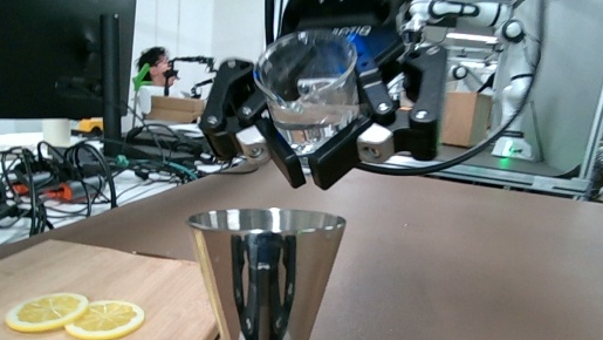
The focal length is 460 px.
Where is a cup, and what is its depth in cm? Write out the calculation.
Position in the image: (306, 76)
Opposite edges: (292, 34), (335, 133)
Apparent span = √((335 - 292)² + (133 - 34)²) = 108 px
True span ≈ 5.6 cm
Depth = focal length × true span / apparent span = 460 × 5.6 / 108 = 23.9 cm
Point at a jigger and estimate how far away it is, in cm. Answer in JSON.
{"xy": [266, 258], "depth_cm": 10.9}
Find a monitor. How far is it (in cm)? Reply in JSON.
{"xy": [55, 26], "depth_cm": 91.7}
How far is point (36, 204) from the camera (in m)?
0.62
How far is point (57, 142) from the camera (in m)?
1.23
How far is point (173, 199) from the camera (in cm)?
82.5
